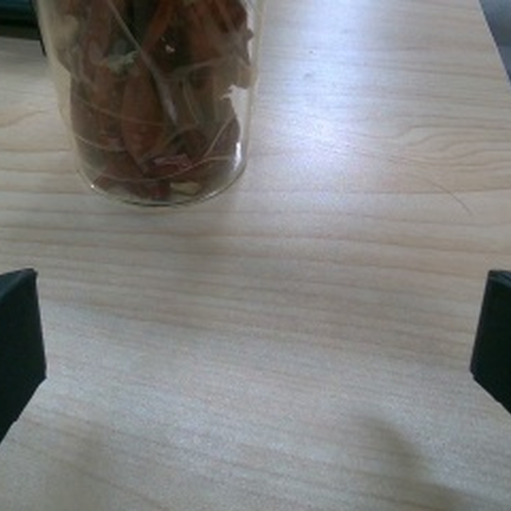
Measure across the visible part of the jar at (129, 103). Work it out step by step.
Physical size ≈ 5.9 cm
Opposite edges: (60, 103), (250, 103)
Size in pixels = 250 - 60 = 190 px
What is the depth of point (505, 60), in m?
1.542
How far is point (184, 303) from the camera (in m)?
0.133
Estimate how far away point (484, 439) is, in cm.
11.2
